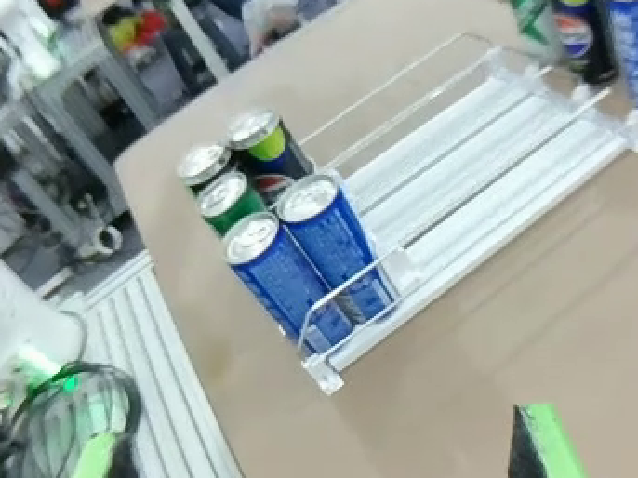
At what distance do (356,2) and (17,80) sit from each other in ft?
5.664

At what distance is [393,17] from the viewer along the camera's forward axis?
1.006m

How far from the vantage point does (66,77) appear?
7.751 feet

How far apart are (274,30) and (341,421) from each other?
6.815 ft

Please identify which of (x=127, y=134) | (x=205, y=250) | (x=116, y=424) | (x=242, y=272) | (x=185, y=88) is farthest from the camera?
(x=185, y=88)

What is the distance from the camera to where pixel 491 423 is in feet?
1.530

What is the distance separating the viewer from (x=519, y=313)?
0.523 meters

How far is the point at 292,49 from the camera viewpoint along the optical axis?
1.089 meters

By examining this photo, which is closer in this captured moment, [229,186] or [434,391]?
[434,391]

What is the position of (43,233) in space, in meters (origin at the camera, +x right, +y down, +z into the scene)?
(-1.337, -0.032, 3.108)

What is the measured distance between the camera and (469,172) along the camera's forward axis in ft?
2.170

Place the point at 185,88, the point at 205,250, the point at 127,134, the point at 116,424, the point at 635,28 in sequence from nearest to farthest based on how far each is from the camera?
the point at 635,28 → the point at 205,250 → the point at 116,424 → the point at 127,134 → the point at 185,88

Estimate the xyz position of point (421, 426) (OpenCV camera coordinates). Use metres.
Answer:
(0.076, 0.141, 0.493)

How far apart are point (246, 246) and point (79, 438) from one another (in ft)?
1.782

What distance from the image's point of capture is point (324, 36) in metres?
1.067

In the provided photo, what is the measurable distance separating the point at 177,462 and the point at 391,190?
0.413m

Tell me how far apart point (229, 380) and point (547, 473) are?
1.756 ft

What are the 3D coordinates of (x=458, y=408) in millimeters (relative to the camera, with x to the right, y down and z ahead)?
(104, 127, 490)

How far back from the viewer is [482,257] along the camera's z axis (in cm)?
57.5

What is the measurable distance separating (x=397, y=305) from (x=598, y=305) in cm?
17.2

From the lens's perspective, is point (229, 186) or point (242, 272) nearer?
point (242, 272)

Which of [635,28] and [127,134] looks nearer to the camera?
[635,28]

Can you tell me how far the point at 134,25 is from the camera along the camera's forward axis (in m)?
3.922
